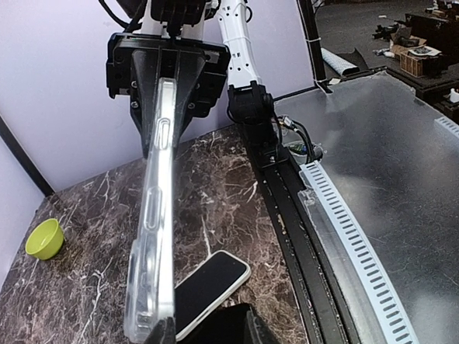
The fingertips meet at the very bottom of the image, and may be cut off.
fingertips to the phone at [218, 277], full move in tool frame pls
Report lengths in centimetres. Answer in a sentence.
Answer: In the end effector's own frame, reaching the phone at [218, 277] takes a move of 1.7 cm to the right, 17.9 cm down and 22.0 cm forward.
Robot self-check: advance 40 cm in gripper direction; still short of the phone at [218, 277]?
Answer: no
